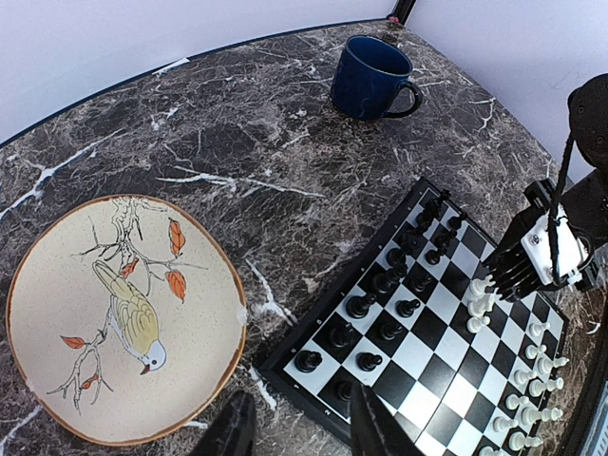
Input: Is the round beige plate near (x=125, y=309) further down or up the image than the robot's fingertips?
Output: up
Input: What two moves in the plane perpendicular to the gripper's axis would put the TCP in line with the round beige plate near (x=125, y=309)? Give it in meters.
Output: 0.138 left, 0.064 down
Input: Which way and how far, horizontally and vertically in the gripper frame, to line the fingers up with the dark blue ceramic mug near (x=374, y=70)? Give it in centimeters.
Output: 8.5 right, 11.6 up
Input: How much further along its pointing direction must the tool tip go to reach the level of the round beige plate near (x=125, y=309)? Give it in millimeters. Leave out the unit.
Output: 121
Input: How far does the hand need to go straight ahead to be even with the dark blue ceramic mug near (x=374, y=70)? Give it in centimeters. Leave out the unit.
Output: 31.5
